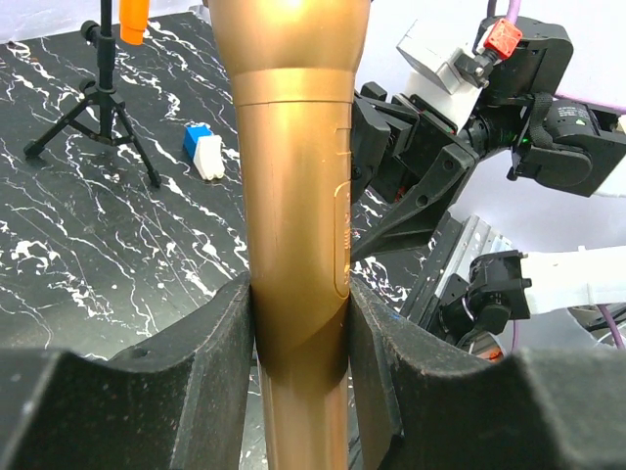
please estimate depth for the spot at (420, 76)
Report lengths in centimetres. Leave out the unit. 28.1
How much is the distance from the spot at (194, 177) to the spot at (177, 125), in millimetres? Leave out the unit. 109
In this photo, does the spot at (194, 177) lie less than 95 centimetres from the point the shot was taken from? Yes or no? Yes.
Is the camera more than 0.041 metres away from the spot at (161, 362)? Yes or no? Yes.
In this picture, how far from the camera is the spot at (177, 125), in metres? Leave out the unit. 0.604
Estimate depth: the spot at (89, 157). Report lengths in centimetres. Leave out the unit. 50.6
